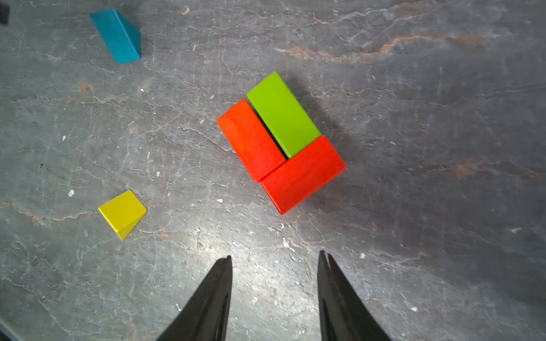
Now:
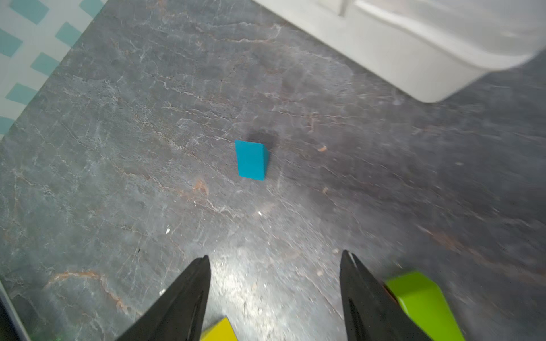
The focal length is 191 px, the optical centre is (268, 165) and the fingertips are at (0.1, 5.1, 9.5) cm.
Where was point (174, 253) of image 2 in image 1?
[73, 155]
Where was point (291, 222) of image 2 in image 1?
[171, 87]
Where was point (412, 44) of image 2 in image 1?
out of view
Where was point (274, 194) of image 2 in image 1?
[151, 68]
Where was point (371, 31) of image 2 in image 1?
out of view
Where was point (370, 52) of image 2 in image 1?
out of view
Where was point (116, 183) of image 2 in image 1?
[7, 114]
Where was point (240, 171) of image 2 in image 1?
[116, 58]
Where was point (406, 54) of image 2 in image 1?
out of view
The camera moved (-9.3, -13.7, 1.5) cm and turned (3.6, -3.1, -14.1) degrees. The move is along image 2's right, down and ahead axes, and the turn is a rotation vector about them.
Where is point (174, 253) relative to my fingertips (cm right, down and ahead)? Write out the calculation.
Match in image 1: (73, 155)
Lens distortion: small
Without the rotation = (73, 155) rotated by (-3.6, 3.1, 14.1) degrees = (101, 124)
Disparity in y = 124 - 253 = -129 px
Pixels from centre = 124 - 165 = -41 px
Depth = (focal length * move down - pixels from centre * move ahead) / disparity = (191 * (-13.7) - (-41) * 1.5) / (-129) = (-2616.7 - (-61.5)) / (-129) = -2555.2 / (-129) = 19.8 cm
Right of the camera ~ -9.8 cm
Down from the camera ~ 8.5 cm
From the fingertips = (right, down, depth) - fingertips = (-9.8, 8.5, 19.8) - (0.1, 5.1, 9.5) = (-9.9, 3.4, 10.3) cm
Between the fingers? no
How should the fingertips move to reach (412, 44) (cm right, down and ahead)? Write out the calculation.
Match in image 1: out of view, so can't triangulate
Estimated depth ~ 15.0 cm
Right of the camera ~ 11.3 cm
Down from the camera ~ -8.8 cm
From the fingertips = (right, down, depth) - fingertips = (11.3, -8.8, 15.0) - (0.1, 5.1, 9.5) = (11.2, -13.9, 5.5) cm
Between the fingers? no
